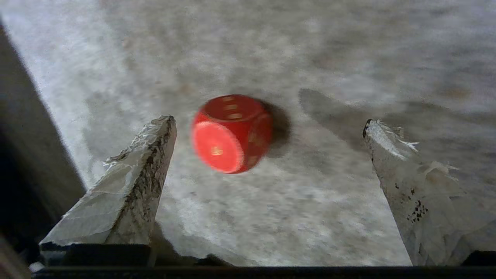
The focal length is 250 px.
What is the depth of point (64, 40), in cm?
29.6
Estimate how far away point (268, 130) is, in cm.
20.5
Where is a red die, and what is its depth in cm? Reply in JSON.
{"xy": [231, 132], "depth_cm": 17.7}
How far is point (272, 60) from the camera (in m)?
0.187
